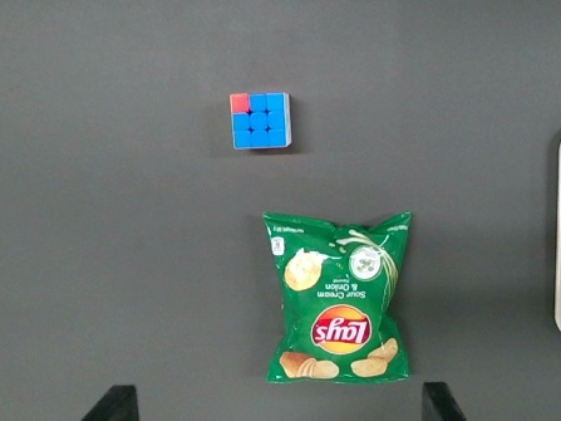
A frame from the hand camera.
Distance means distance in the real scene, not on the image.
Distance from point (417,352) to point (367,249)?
About 16.9 centimetres.
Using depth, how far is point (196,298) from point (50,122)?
About 26.1 centimetres.
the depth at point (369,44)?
About 53.1 centimetres.
